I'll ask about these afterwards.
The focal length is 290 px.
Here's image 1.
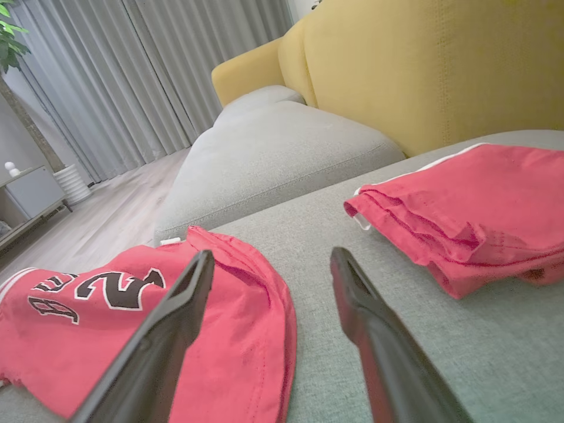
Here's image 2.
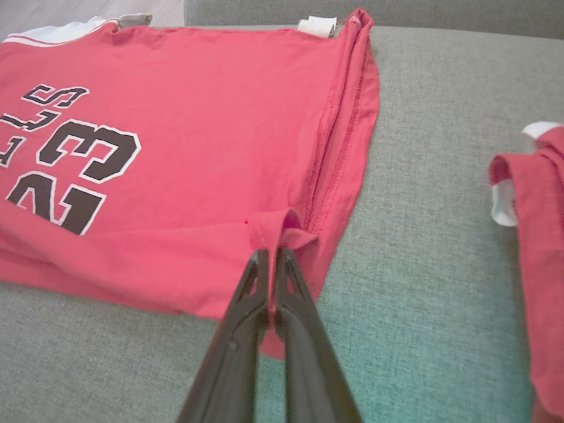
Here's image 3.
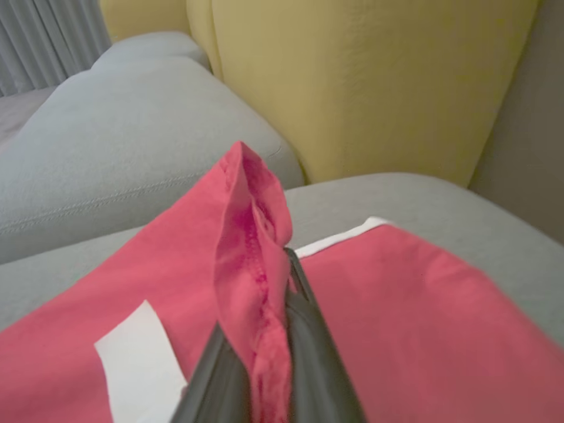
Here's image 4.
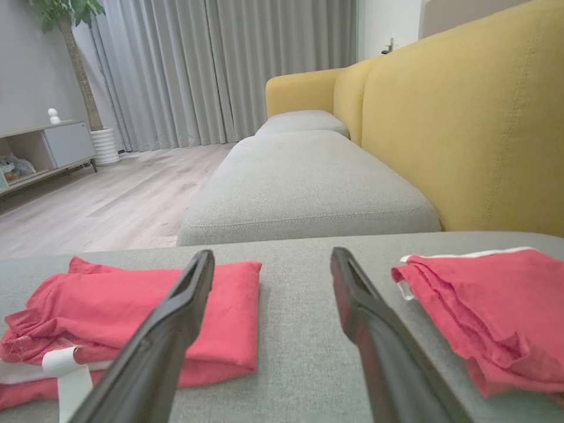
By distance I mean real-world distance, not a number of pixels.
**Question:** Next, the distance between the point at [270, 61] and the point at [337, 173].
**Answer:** 119.3 inches or so.

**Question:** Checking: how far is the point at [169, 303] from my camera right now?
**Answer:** It's about 3.1 inches away.

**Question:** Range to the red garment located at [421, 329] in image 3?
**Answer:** It's 5.4 inches away.

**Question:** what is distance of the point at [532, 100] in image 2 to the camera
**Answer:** I'd say 7.4 inches.

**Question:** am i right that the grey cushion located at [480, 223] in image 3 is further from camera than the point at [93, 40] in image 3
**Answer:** Nope

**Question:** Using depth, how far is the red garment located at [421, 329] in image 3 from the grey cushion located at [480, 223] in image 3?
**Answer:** roughly 7.4 inches

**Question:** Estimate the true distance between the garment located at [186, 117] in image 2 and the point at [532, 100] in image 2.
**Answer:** ~8.8 inches

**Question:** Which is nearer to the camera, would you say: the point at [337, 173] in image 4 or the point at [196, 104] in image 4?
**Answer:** The point at [337, 173] in image 4 is closer.

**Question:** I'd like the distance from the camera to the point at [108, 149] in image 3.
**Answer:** Close to 18.3 inches.

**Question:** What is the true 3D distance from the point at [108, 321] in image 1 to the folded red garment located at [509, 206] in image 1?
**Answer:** roughly 12.5 inches

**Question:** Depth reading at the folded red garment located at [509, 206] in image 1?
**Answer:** That's 7.2 inches.

